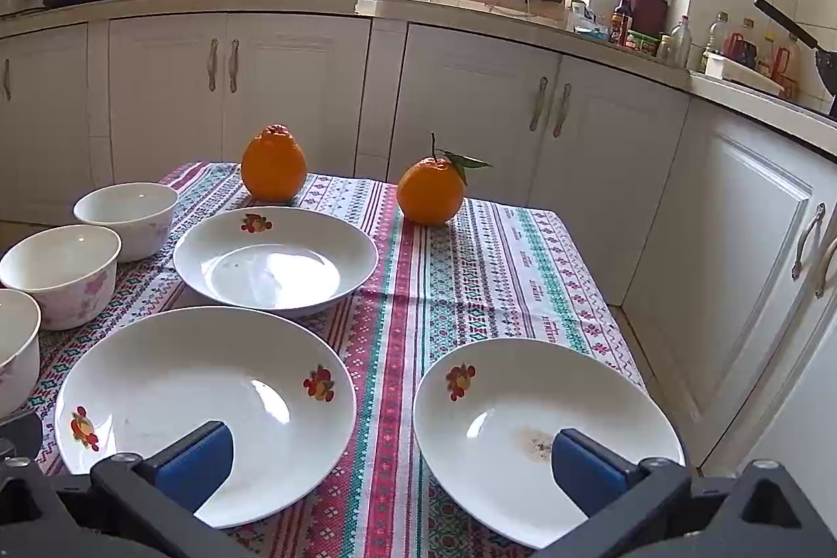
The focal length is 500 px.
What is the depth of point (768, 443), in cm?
68.8
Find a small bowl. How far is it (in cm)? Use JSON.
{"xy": [116, 205], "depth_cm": 45.7}
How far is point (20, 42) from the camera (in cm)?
104.3
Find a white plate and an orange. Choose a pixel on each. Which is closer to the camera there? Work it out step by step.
White plate: at (168, 373), depth ≈ 31.4 cm
Orange: at (272, 165), depth ≈ 55.9 cm
Depths: 31.4 < 55.9
Closer: white plate
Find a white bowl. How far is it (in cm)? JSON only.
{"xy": [64, 268], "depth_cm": 37.0}
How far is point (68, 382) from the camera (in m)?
0.26
